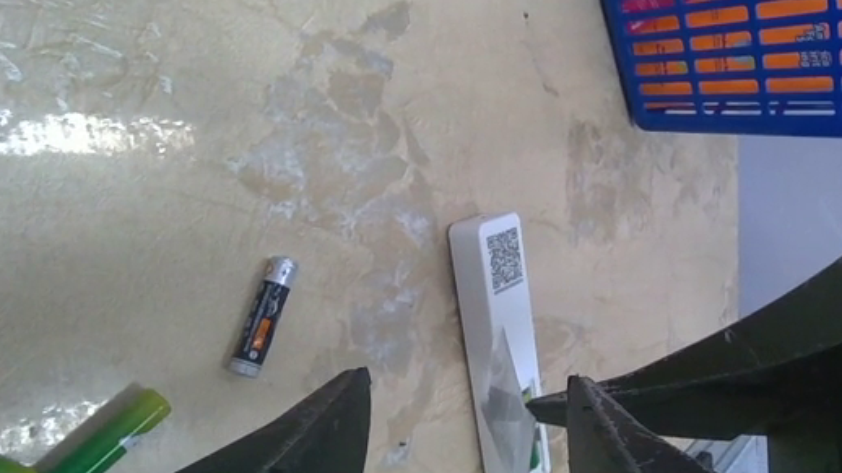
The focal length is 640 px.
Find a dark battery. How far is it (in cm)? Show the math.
Position in the image: (251, 350)
Edges: (240, 375), (287, 259)
Apparent size = √((287 - 240)² + (375 - 259)²) = 125 px
Physical size ≈ 4.2 cm
Distance from the camera = focal length × physical size / apparent size = 640 × 4.2 / 125 = 21.5 cm
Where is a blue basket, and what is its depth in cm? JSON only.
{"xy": [771, 8], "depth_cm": 36.6}
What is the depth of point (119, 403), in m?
0.185
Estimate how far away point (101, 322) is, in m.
0.180
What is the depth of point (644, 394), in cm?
17.9
